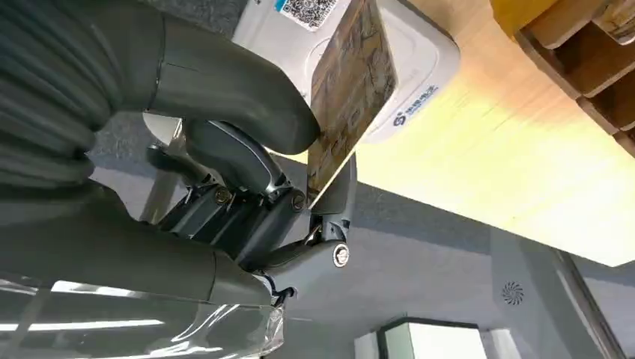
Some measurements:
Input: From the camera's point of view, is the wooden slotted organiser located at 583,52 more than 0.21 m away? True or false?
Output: False.
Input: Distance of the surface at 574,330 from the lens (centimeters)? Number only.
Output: 115.5
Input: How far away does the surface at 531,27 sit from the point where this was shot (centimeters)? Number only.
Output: 15.0
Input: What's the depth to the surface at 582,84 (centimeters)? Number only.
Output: 14.7
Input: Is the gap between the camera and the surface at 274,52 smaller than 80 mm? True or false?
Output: False.
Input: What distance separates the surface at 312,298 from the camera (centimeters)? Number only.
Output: 278.8
